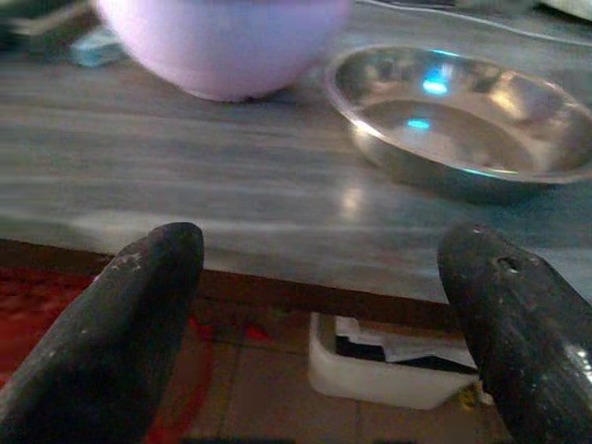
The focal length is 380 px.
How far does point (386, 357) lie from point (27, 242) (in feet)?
2.04

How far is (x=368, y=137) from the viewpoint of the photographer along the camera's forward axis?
167 millimetres

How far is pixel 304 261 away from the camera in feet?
0.48

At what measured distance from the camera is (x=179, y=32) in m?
0.17

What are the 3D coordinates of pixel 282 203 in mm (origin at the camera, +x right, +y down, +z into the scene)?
(-7, -7, 166)

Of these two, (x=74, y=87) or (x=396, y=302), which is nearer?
(x=396, y=302)

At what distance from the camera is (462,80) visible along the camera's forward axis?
237mm

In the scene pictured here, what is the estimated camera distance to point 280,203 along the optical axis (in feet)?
0.54

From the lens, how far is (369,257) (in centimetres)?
15.0

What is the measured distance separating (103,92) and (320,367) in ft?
2.30

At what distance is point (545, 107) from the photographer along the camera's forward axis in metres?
0.21

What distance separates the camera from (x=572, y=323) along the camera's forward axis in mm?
61

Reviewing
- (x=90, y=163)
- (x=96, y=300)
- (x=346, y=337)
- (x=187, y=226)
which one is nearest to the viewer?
(x=96, y=300)

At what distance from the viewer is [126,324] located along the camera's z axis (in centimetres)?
6.1

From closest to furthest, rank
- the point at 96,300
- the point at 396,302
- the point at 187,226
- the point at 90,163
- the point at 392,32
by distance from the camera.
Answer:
the point at 96,300
the point at 187,226
the point at 396,302
the point at 90,163
the point at 392,32

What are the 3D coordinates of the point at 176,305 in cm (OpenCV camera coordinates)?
(-2.6, 1.8, 7.9)

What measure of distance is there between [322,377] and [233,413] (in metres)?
0.20

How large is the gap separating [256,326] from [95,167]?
0.78 meters

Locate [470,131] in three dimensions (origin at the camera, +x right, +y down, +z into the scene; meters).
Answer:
(0.105, -0.054, 0.230)

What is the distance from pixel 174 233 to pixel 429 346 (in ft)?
2.08

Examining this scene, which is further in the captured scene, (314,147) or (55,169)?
(314,147)

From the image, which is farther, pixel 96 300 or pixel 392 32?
pixel 392 32

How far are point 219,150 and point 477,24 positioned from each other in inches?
15.66
